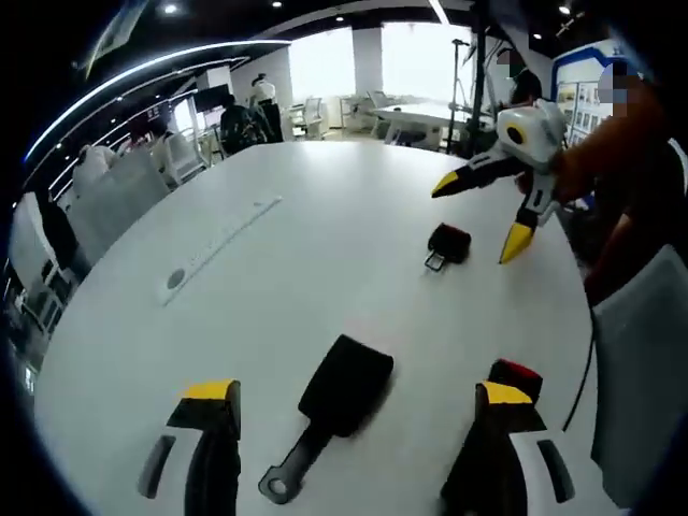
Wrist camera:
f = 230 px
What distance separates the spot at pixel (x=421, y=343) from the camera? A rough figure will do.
Estimated at 21 cm.

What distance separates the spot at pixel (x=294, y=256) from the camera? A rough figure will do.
Estimated at 30 cm.

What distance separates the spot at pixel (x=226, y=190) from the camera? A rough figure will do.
Estimated at 51 cm.

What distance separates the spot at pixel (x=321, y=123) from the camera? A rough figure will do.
Estimated at 348 cm.

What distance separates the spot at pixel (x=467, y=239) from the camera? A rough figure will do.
Estimated at 27 cm.

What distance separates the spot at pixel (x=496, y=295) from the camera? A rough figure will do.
Estimated at 24 cm.

